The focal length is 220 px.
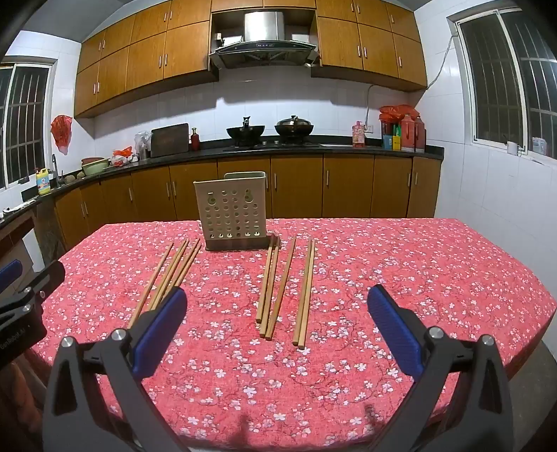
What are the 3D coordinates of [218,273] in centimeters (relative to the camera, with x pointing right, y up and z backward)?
(-10.2, -8.1, -34.9)

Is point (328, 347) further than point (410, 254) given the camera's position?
No

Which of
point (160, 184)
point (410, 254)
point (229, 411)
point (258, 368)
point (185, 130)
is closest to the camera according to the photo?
point (229, 411)

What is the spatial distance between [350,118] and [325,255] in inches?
77.01

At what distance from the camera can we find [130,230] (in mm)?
523

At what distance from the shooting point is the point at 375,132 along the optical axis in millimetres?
1934

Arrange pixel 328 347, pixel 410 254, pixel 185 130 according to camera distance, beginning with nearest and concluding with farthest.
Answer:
pixel 328 347, pixel 410 254, pixel 185 130

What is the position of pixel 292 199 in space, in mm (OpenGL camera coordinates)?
(103, 197, -1582)

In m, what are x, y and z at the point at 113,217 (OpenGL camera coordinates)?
(-1.470, 0.076, -1.531)

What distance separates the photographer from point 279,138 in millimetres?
1887

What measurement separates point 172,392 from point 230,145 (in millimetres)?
2021

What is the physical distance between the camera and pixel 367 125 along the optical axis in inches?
74.94

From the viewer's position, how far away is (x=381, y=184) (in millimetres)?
1572

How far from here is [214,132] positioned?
1868mm

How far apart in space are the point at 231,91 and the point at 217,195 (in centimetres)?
185.0

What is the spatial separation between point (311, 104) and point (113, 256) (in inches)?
79.09

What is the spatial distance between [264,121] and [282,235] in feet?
5.588

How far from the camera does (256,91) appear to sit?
1750 mm

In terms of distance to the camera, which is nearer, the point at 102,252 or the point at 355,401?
the point at 355,401

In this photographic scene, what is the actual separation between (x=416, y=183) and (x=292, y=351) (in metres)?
1.870

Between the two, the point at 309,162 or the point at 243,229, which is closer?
the point at 243,229

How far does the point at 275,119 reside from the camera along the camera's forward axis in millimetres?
1860

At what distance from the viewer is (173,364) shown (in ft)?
0.597
